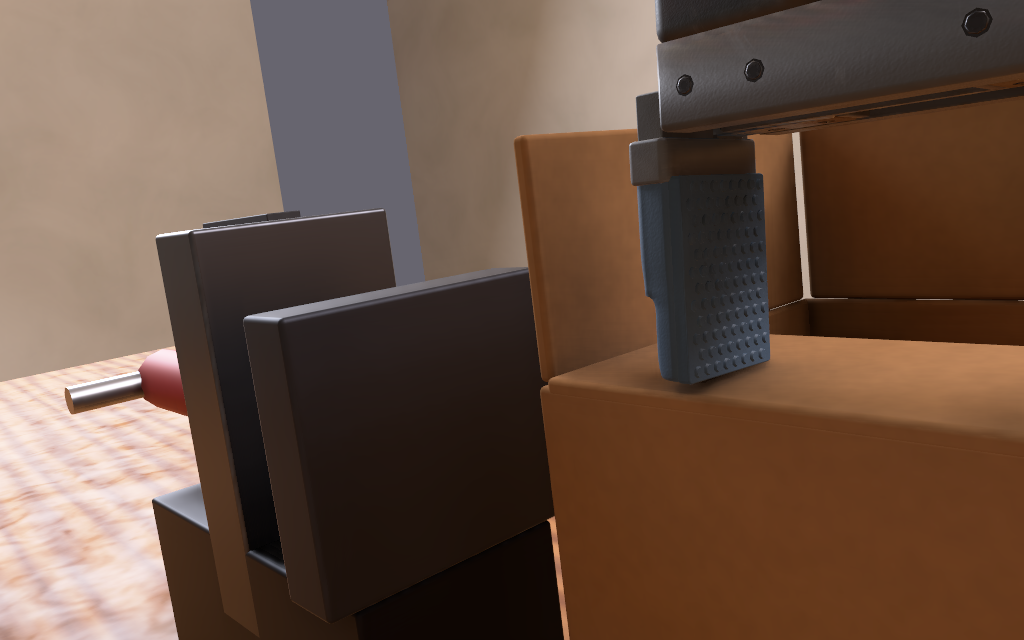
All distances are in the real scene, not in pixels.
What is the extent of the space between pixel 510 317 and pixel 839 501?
5.99 inches

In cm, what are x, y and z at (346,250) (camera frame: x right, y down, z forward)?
(-7.2, -3.0, 35.9)

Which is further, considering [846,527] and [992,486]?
[846,527]

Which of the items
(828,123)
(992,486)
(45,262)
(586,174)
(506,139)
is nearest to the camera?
(992,486)

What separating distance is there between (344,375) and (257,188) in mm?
3572

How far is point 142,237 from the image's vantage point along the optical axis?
330.6cm

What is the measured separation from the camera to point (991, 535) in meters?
0.16

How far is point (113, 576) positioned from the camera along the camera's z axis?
528mm

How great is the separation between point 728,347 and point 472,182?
3.71 m

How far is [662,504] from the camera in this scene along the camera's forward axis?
22.2cm

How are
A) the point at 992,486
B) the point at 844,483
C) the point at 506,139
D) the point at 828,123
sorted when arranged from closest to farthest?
the point at 992,486 → the point at 844,483 → the point at 828,123 → the point at 506,139

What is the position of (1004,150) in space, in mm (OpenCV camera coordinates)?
(170, -59, 285)

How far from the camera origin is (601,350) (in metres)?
0.27

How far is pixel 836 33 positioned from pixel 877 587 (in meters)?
0.12

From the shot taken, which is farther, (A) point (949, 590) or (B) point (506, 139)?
(B) point (506, 139)

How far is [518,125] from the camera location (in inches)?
140.41

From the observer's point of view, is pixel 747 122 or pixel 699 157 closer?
pixel 747 122

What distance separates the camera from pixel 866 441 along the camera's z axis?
17.5 centimetres

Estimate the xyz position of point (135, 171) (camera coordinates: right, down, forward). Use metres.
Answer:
(-1.498, -0.591, 3.281)

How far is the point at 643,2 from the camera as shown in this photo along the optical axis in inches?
117.05

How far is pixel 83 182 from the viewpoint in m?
3.16

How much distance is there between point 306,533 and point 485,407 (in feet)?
0.25

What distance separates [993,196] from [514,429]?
7.48 inches
